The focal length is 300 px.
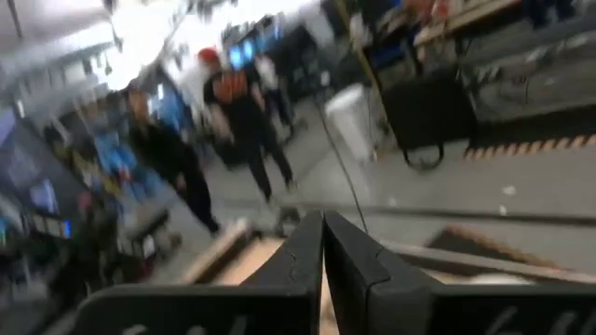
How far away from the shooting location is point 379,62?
3.010 meters

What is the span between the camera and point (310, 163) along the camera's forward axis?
3.925 meters

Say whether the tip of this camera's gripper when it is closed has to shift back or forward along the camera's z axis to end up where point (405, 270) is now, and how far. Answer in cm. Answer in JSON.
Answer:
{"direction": "back", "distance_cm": 4.5}

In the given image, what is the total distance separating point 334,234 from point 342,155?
3.567 metres

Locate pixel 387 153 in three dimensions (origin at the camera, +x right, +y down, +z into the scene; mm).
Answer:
(930, -160, 3008)

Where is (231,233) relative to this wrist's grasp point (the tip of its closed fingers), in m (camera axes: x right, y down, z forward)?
(-0.210, 0.185, 0.854)

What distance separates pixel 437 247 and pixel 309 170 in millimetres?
2178

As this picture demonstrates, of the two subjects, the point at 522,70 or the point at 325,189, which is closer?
the point at 522,70

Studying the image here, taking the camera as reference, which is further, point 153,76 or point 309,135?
point 309,135

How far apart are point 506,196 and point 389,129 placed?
1.926m

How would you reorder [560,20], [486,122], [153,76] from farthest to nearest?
[153,76] > [486,122] > [560,20]

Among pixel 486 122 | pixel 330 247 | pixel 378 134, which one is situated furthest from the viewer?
pixel 378 134

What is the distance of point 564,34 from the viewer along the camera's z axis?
2021mm

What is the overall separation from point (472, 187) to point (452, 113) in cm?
73.7

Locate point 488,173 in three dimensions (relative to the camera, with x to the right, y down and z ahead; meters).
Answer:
(1.259, 0.029, 1.950)

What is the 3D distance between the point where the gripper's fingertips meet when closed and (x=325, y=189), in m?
2.957

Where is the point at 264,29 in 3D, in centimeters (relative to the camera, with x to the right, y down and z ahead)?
(-40.1, -185.9, 401.1)

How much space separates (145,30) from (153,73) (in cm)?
52.4

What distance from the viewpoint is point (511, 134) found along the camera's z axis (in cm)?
217.2

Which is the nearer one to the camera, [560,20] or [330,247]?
[330,247]

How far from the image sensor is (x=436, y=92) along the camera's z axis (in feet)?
7.738

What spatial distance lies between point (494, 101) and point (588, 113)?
2.044 feet

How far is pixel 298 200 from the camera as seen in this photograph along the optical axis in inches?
123.25

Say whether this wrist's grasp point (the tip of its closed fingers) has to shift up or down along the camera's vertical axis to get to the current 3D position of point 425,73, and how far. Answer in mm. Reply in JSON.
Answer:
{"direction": "up", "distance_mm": 801}

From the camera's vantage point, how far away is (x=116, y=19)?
12.042ft

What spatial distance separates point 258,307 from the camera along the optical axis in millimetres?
35

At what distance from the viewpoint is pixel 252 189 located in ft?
13.814
